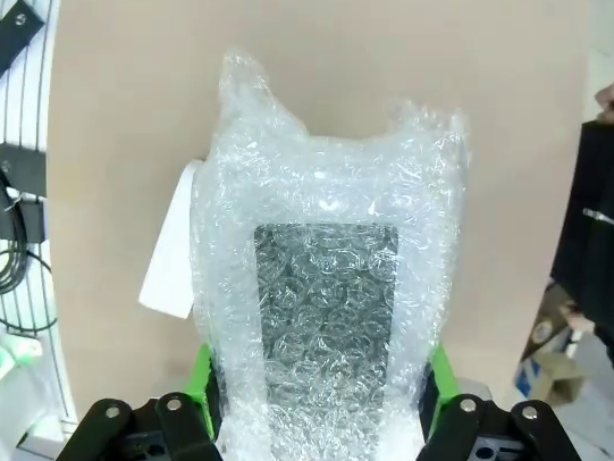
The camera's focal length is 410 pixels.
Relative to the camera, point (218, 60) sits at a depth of 354 millimeters.
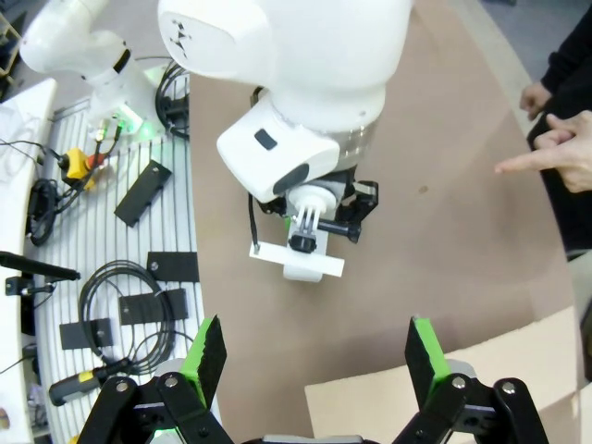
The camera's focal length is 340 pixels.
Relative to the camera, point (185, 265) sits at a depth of 627 millimeters.
